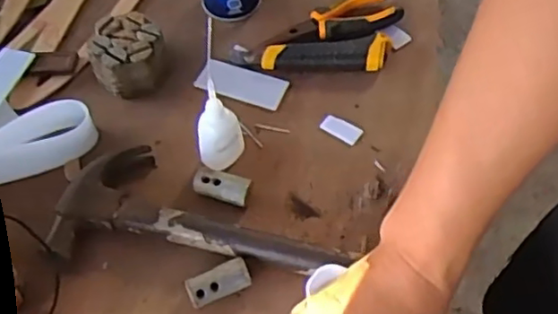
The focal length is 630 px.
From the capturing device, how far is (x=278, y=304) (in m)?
0.526

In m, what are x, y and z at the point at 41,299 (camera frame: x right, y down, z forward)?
(-0.196, 0.117, 0.526)

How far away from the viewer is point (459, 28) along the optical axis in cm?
184.6

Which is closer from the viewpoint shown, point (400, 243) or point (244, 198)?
point (400, 243)

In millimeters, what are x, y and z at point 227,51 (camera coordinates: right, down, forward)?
(-55, -112, 675)

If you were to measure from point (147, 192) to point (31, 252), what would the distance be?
10.9cm

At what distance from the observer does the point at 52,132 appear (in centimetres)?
59.9

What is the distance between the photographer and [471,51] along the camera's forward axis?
358 millimetres

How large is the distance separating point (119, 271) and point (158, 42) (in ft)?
0.757

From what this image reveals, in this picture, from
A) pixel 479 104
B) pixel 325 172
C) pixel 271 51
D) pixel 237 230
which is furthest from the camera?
pixel 271 51

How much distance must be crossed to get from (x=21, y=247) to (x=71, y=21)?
26.8cm

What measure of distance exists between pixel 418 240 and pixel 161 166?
11.81 inches

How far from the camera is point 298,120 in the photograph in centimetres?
62.5

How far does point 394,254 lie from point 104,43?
381 mm

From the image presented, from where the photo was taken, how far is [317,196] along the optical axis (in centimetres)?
57.4

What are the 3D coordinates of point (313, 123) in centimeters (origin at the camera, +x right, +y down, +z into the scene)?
(3.4, -3.3, 62.4)

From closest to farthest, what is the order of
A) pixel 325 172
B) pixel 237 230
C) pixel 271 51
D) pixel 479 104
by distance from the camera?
pixel 479 104, pixel 237 230, pixel 325 172, pixel 271 51

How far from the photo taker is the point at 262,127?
0.621m

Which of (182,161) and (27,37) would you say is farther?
(27,37)

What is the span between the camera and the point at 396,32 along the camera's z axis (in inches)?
26.67

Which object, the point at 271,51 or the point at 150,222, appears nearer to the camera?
the point at 150,222

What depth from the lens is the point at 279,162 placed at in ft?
1.936

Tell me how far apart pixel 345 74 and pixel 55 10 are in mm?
331
